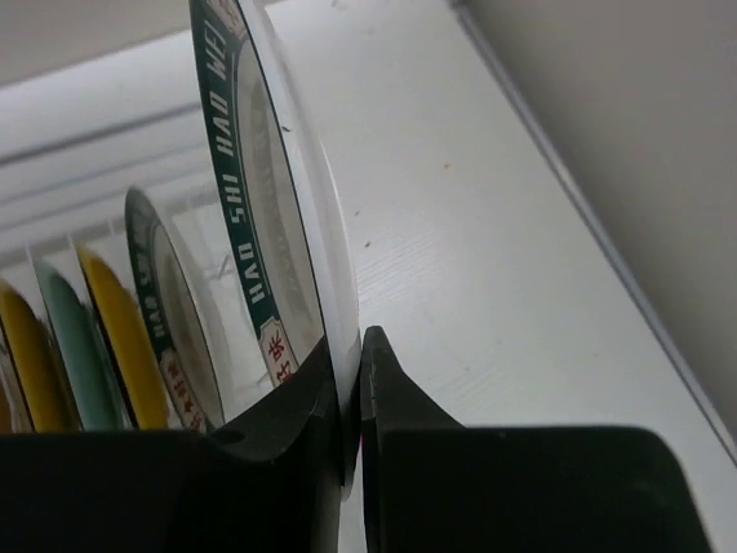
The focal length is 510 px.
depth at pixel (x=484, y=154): 48.2 cm
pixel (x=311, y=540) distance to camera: 6.5 cm
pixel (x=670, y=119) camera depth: 41.9 cm
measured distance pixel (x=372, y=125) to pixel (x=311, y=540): 44.0 cm
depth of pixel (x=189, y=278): 40.8 cm
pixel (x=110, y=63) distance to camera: 44.1 cm
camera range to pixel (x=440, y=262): 44.9 cm
